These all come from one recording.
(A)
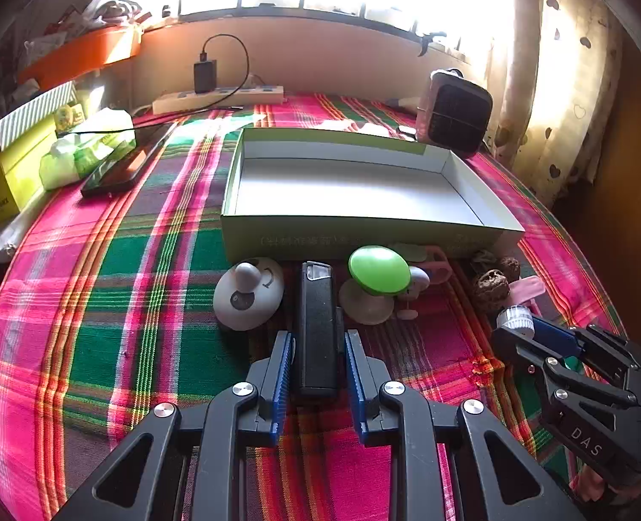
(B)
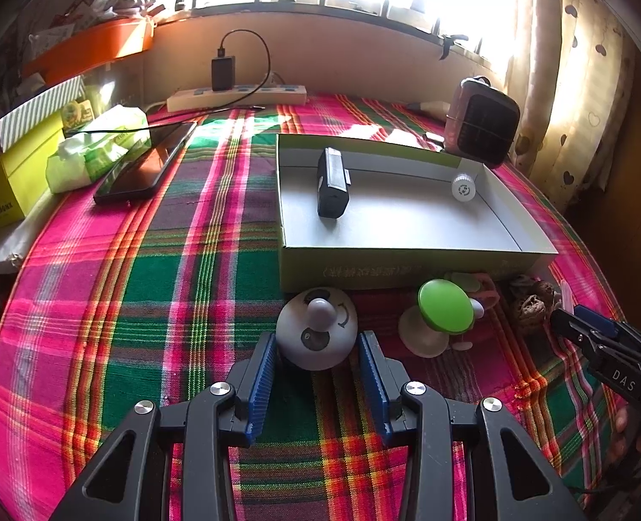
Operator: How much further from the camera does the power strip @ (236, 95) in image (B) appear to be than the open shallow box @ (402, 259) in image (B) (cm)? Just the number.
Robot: 23.1
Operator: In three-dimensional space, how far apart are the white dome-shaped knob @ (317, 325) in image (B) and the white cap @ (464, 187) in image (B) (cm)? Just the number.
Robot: 22.1
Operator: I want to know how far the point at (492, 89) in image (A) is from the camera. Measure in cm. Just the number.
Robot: 42.6
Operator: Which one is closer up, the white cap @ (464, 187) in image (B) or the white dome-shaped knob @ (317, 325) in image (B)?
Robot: white dome-shaped knob
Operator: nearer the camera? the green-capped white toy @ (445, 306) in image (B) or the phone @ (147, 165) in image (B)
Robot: green-capped white toy
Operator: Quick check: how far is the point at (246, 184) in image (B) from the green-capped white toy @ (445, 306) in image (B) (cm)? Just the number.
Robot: 17.8
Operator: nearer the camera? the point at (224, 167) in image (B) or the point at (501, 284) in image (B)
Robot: point at (501, 284) in image (B)
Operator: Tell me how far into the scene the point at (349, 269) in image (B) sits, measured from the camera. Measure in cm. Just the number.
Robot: 13.9
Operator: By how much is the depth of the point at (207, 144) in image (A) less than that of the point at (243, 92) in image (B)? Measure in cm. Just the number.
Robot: 10.1
